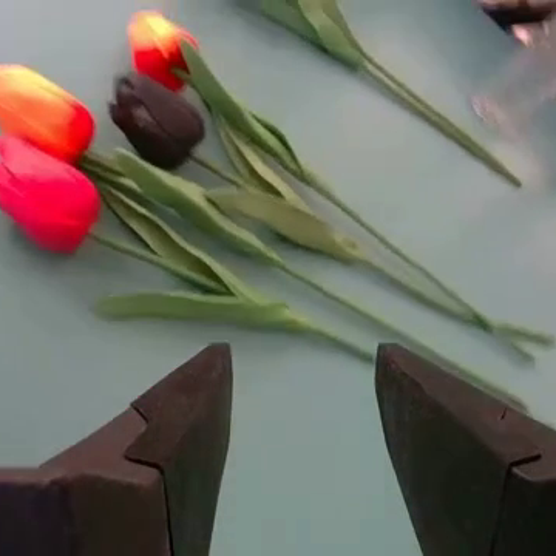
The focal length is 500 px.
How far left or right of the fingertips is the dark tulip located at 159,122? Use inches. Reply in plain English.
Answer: For the fingers to line up with the dark tulip located at 159,122, the hand should shift 2 in to the left.
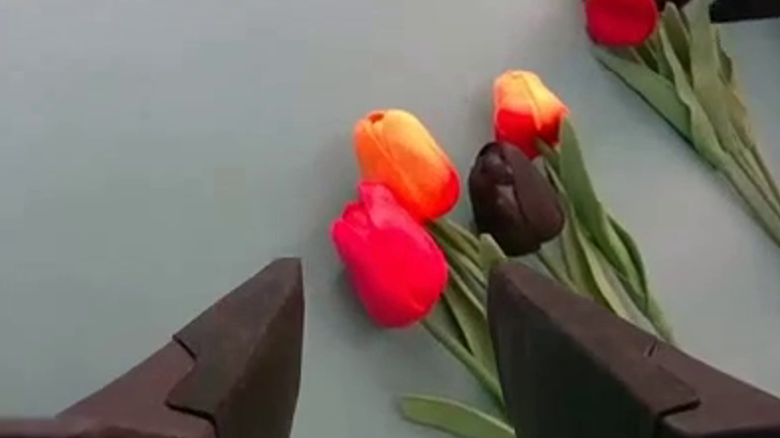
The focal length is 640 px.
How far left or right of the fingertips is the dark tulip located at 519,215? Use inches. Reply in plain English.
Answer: For the fingers to line up with the dark tulip located at 519,215, the hand should shift 2 in to the right.
